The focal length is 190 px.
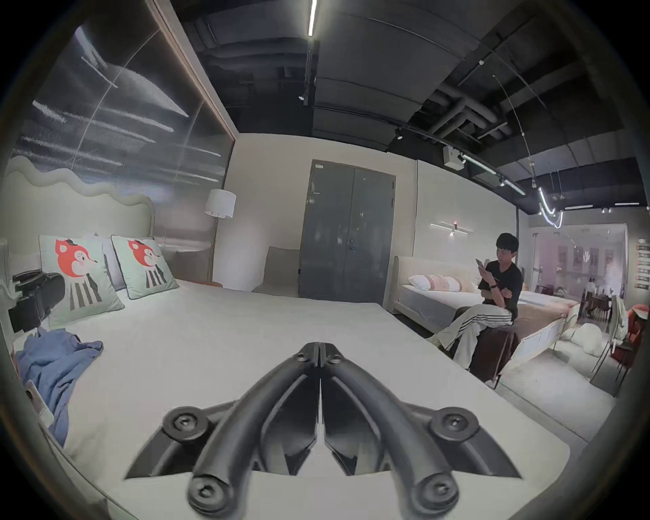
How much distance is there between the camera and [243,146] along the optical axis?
2702 millimetres

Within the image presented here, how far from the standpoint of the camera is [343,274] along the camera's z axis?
9.886 ft

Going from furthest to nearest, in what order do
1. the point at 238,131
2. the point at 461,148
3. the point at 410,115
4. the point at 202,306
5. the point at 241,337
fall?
1. the point at 238,131
2. the point at 461,148
3. the point at 410,115
4. the point at 202,306
5. the point at 241,337

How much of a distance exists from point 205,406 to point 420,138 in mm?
4515

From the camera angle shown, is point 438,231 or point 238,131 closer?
point 238,131

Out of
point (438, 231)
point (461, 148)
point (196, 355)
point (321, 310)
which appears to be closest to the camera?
point (196, 355)

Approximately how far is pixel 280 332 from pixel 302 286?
219.5 cm

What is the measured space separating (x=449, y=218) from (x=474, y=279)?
1.306 metres

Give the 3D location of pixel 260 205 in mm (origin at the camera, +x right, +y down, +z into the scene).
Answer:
(-993, -853, 2784)

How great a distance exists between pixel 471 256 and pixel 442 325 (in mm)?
2551

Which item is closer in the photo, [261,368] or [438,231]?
[261,368]

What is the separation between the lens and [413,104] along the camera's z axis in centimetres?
168.8

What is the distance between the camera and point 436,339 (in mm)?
1282

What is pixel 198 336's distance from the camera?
555 millimetres

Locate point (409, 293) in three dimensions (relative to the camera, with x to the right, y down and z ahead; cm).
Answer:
(120.3, 46.1, 256.3)

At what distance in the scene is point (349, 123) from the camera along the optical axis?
2.364 m

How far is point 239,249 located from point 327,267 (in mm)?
1377

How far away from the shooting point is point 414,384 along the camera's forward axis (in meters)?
0.443

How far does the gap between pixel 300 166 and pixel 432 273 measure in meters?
2.785

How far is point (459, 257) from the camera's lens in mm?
3245

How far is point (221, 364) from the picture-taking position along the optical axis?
0.443 metres

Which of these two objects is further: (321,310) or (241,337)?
(321,310)

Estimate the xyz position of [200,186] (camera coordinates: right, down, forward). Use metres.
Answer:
(-1.633, -0.976, 2.068)
